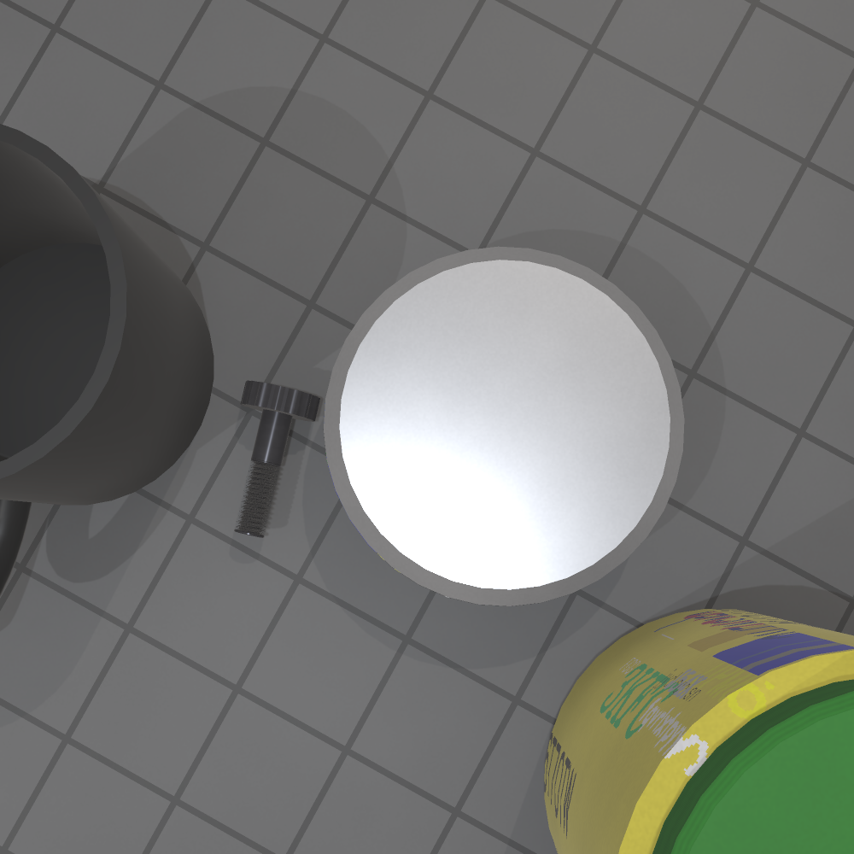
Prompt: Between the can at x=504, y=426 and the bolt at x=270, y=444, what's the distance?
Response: approx. 2.4 inches

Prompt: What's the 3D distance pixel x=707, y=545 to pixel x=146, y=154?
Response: approx. 7.0 inches

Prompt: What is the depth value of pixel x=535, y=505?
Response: approx. 12.5 inches

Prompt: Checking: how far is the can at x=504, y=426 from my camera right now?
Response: approx. 12.6 inches

